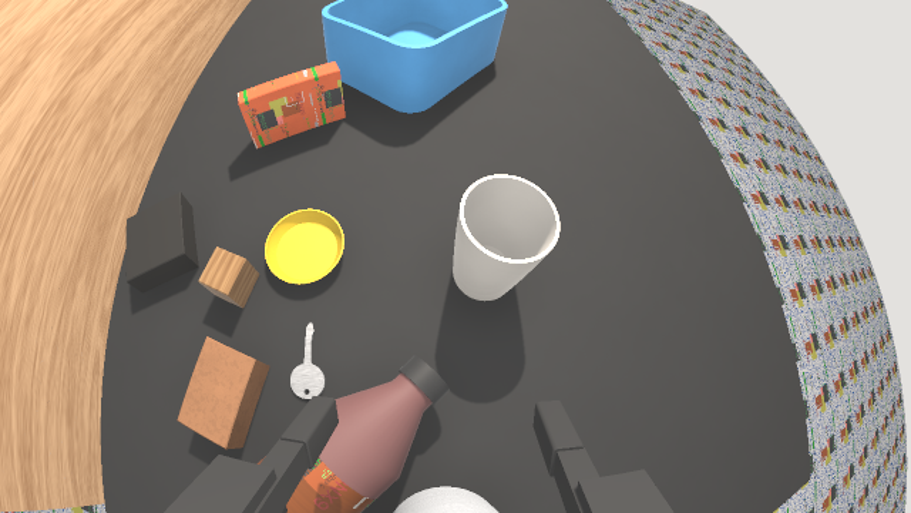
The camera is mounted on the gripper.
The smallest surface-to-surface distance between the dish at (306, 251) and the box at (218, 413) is 2.4 inches.
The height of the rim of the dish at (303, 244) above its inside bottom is 0.4 inches.
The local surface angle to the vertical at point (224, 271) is 90 deg.
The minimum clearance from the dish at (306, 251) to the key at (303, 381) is 1.1 inches.
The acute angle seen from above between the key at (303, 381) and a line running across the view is 71 deg.
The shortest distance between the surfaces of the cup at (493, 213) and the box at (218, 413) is 5.8 inches.
